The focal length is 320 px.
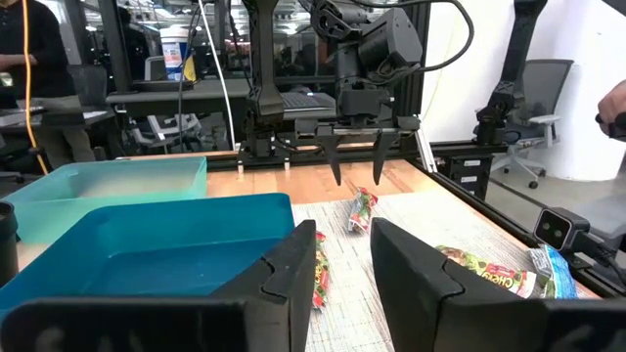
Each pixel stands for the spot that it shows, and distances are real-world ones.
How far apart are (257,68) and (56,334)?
67.5 centimetres

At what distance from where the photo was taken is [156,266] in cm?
40.9

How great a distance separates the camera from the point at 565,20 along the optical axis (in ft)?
9.325

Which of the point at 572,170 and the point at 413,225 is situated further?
the point at 572,170

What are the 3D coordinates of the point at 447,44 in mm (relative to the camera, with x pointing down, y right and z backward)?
(-336, 327, -782)

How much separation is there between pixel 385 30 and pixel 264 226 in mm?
331

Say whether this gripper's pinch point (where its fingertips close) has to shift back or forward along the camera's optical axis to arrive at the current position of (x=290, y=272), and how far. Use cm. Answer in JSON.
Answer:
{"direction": "back", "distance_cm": 4.3}

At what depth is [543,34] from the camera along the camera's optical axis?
9.872 feet

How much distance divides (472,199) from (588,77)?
318.9 centimetres

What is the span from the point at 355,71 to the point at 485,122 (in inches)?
21.43

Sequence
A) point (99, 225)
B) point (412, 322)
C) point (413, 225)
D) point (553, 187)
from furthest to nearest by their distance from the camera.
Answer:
point (553, 187), point (413, 225), point (99, 225), point (412, 322)

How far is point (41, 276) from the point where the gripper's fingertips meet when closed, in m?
0.343

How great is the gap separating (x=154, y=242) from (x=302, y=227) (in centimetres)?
41.3

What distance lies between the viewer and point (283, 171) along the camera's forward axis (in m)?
0.777

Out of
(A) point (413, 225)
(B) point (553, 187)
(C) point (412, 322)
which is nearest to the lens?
(C) point (412, 322)

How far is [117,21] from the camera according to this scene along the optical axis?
998mm

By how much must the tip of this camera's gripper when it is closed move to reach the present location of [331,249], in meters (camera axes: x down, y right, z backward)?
(0.084, 0.012, -0.353)

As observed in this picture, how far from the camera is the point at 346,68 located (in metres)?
0.486

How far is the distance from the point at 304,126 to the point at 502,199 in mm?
2801

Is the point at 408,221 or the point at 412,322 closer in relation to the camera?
the point at 412,322

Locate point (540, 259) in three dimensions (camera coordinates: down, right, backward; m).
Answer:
(0.096, 0.268, -0.374)

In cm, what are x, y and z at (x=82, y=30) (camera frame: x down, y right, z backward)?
(-140.0, -219.7, -294.7)

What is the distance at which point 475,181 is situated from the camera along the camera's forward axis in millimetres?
896

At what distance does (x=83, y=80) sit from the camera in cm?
288.8

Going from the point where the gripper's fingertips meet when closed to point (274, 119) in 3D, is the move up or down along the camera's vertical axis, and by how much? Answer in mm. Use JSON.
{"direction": "up", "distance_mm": 151}

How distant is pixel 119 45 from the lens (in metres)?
1.018

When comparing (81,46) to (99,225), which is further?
(81,46)
